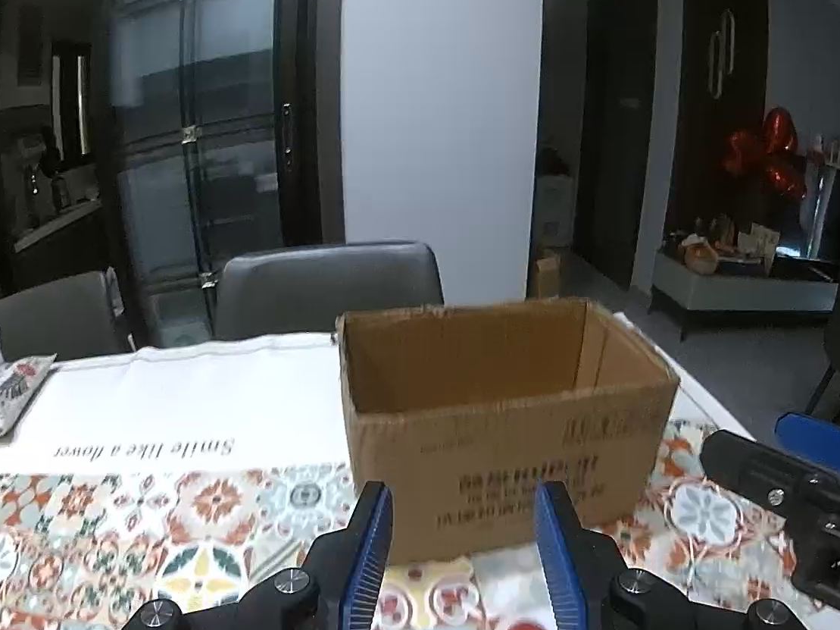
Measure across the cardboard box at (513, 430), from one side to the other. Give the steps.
True size ≈ 20.3 cm
Edge pixels: (503, 305), (522, 542)
Size in the image = sqrt((522 - 503)^2 + (542 - 305)^2) = 238 px
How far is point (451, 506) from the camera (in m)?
0.315
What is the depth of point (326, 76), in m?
1.084
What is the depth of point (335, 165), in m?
1.233
